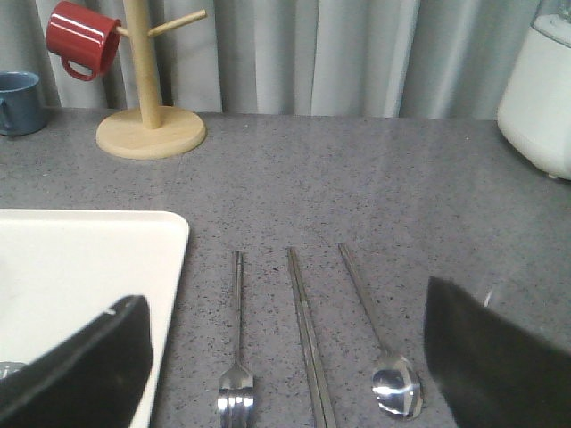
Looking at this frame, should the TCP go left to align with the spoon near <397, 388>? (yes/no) No.
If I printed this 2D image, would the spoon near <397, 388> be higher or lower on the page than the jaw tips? Lower.
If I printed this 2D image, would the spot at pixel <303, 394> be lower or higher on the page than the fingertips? Lower.
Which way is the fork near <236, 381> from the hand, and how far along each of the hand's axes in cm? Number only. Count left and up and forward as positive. [3.6, -15.5, 14.9]
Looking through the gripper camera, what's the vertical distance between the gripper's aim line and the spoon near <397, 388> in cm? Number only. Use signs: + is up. -16.9
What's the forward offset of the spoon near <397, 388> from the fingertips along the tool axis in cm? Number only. 15.8
